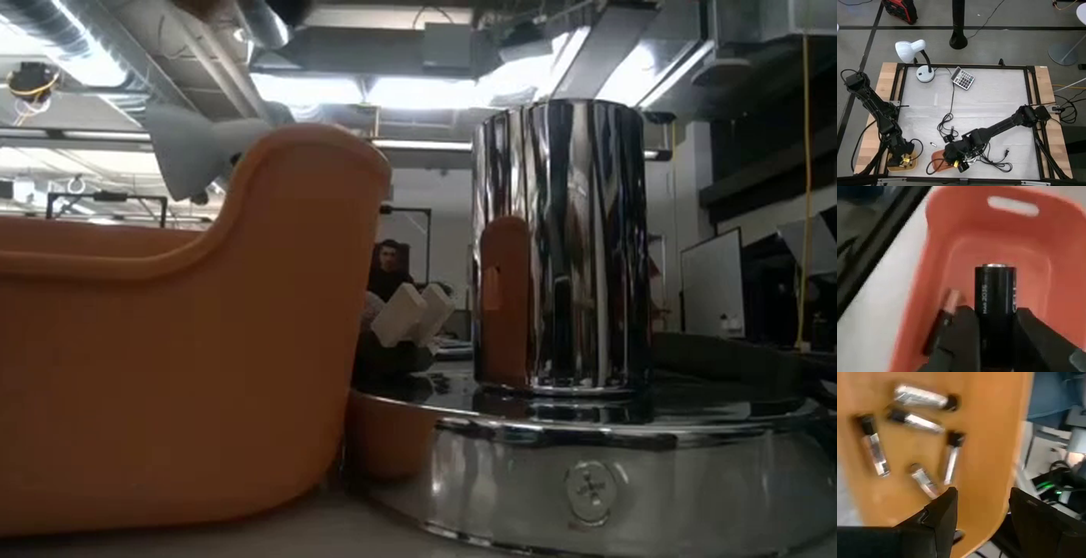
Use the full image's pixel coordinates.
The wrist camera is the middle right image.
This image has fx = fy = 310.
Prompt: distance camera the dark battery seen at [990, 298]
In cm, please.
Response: 9.8cm.

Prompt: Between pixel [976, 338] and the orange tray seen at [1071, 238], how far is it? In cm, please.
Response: 14.6cm.

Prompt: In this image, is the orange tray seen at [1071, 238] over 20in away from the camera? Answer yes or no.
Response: No.

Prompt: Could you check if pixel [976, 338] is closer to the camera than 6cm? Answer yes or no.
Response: No.

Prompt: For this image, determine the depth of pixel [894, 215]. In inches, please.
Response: 10.0in.

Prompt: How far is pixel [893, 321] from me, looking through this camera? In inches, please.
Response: 8.9in.

